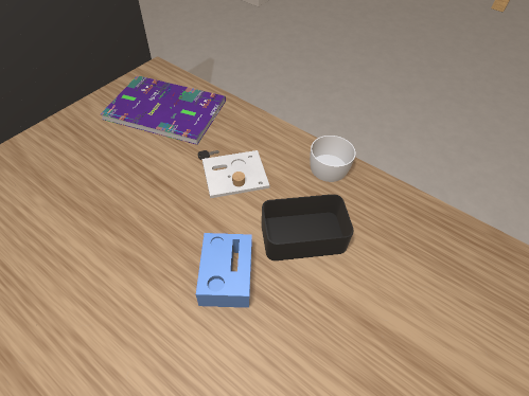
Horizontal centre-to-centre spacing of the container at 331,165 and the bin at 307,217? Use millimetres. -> 186
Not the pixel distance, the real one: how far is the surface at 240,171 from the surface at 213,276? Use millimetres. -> 266
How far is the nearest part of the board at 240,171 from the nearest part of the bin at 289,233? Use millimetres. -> 72
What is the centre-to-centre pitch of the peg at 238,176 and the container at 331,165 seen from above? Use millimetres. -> 199
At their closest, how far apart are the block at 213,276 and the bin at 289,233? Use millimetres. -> 24
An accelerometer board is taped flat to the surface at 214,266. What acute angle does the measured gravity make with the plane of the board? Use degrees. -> 90
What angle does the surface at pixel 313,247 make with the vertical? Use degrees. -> 0
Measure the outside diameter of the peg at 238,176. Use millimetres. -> 26
